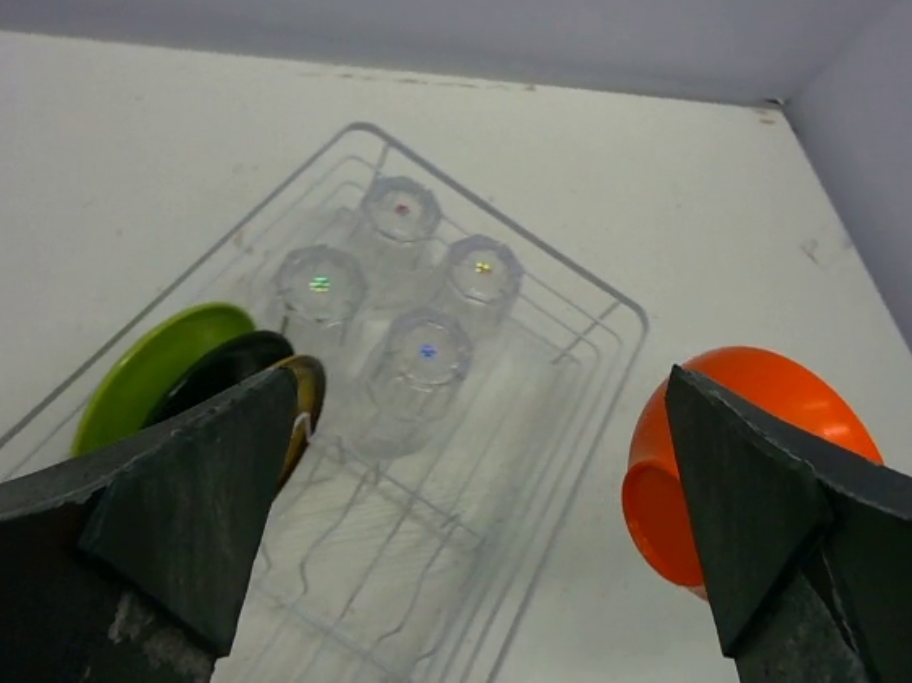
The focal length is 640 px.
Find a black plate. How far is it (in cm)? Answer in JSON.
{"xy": [251, 353], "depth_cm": 39.0}
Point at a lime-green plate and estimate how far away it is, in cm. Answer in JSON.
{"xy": [165, 353], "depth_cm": 36.3}
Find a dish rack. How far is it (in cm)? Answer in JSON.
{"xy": [395, 569], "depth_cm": 48.3}
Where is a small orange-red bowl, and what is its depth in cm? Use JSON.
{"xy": [764, 378], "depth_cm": 23.7}
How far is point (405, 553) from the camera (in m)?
0.491
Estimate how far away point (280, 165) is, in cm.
61.3
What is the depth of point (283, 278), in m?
0.440
